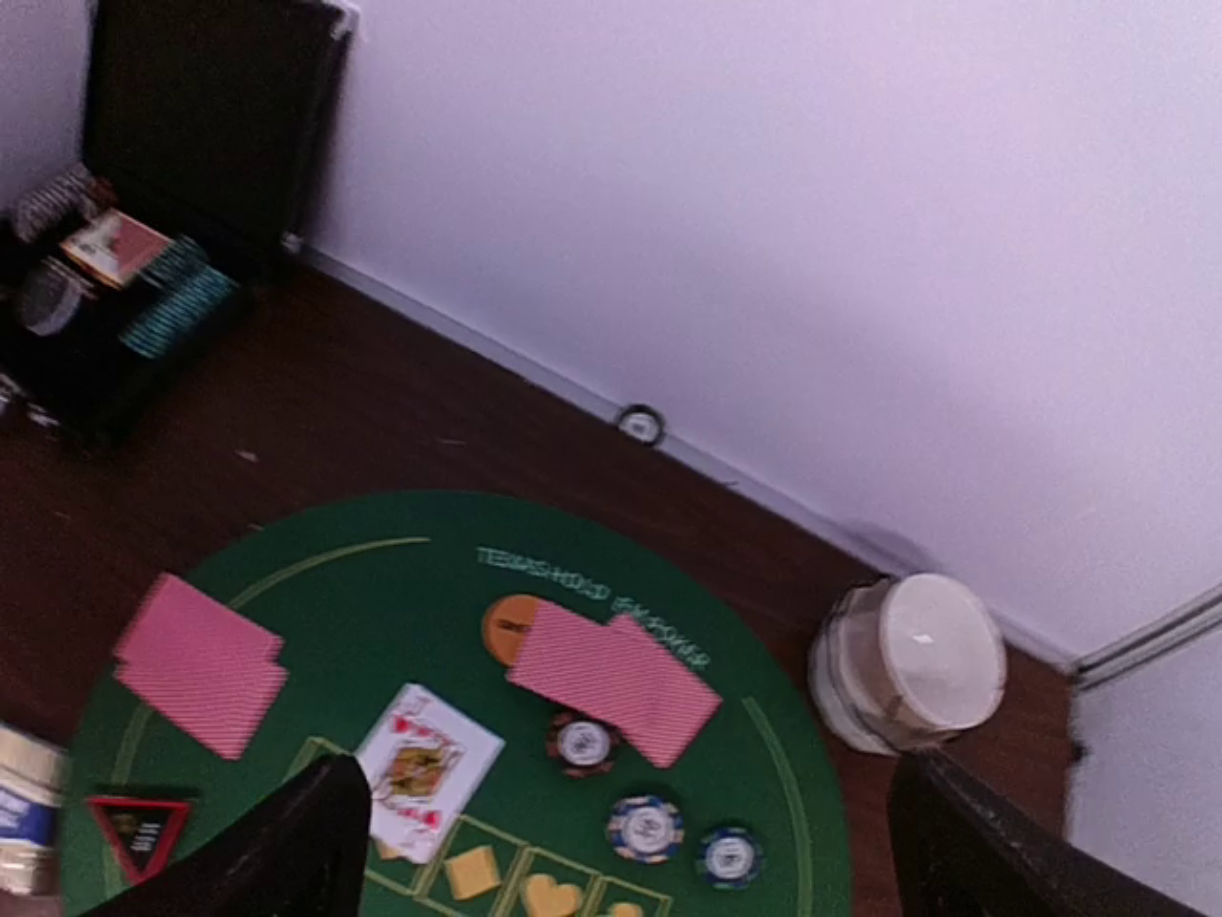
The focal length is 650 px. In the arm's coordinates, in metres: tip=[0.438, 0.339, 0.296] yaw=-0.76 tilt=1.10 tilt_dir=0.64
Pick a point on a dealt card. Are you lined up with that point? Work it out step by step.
Dealt card: pixel (426, 755)
Where the gripper would land, going straight down: (471, 852)
Error right in the picture ≈ -0.029 m
Error up in the picture ≈ 0.054 m
Picture right, in the arm's axes = (cos(yaw), sin(yaw)) = (cos(-0.76), sin(-0.76)) = (0.725, -0.689)
Picture up, in the arm's axes = (-sin(yaw), cos(yaw)) = (0.689, 0.725)
Move = error right × picture right + error up × picture up = -0.029 × (0.725, -0.689) + 0.054 × (0.689, 0.725) = (0.016, 0.059) m
New position = tip + move = (0.438, 0.339) + (0.016, 0.059) = (0.454, 0.398) m
Distance to move = √(0.016² + 0.059²) = 0.061 m
Lined up (within 0.02 m)? 0.061 ≥ 0.02, so no
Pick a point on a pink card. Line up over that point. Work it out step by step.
Pink card: pixel (575, 663)
Where the gripper would land, going straight down: (471, 852)
Error right in the picture ≈ 0.055 m
Error up in the picture ≈ 0.119 m
Picture right, in the arm's axes = (cos(yaw), sin(yaw)) = (cos(-0.76), sin(-0.76)) = (0.725, -0.689)
Picture up, in the arm's axes = (-sin(yaw), cos(yaw)) = (0.689, 0.725)
Move = error right × picture right + error up × picture up = 0.055 × (0.725, -0.689) + 0.119 × (0.689, 0.725) = (0.122, 0.048) m
New position = tip + move = (0.438, 0.339) + (0.122, 0.048) = (0.560, 0.387) m
Distance to move = √(0.122² + 0.048²) = 0.131 m
Lined up already (within 0.02 m)? 0.131 ≥ 0.02, so no
